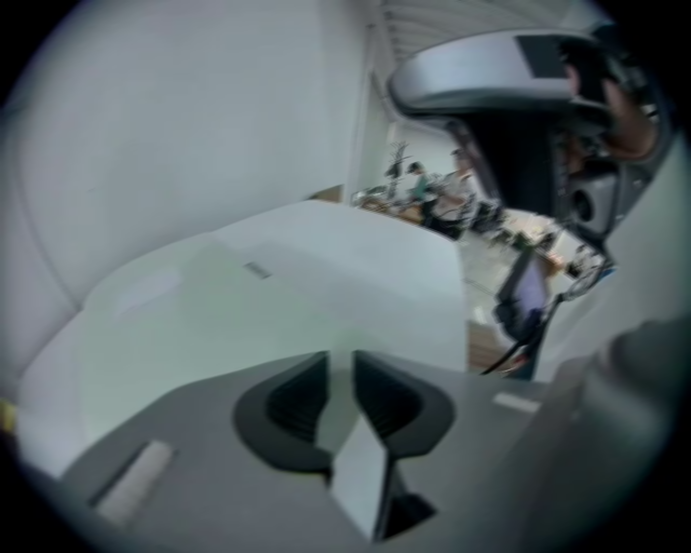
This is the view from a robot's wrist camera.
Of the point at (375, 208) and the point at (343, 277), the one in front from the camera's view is the point at (343, 277).
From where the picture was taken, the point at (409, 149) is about 354 cm away.
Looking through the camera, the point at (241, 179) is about 47 cm away.
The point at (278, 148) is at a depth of 56 cm.
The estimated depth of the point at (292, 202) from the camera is 78 cm.
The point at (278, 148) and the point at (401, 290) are 73 cm apart.
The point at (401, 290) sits 26 cm from the camera.
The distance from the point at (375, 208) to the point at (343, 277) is 210 cm.
